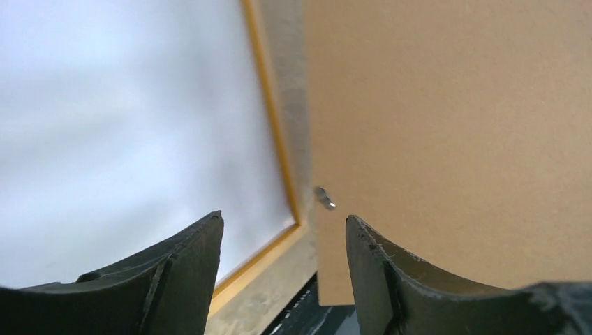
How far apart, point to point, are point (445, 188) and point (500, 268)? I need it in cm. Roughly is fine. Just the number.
9
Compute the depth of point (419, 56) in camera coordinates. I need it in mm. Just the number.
196
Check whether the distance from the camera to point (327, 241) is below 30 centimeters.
yes
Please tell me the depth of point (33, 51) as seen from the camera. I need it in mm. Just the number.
184
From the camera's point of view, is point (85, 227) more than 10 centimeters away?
yes
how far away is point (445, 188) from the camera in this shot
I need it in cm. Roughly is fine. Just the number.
22
